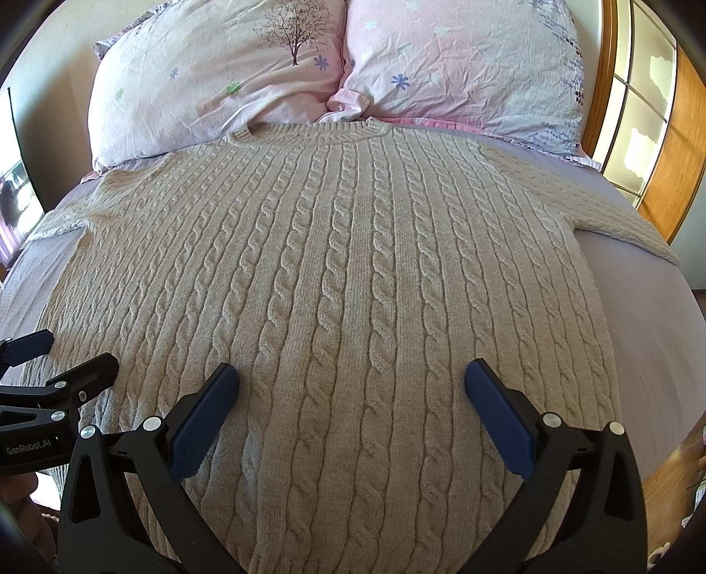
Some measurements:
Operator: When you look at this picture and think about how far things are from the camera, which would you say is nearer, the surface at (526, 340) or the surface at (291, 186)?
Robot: the surface at (526, 340)
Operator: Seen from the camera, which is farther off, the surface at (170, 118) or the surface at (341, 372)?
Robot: the surface at (170, 118)
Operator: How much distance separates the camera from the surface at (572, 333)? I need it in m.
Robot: ~0.107 m
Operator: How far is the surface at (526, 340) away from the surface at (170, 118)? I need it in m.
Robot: ~0.481 m
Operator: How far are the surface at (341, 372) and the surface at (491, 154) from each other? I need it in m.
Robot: ~0.277 m
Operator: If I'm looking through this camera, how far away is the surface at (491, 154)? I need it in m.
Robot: ~0.244 m
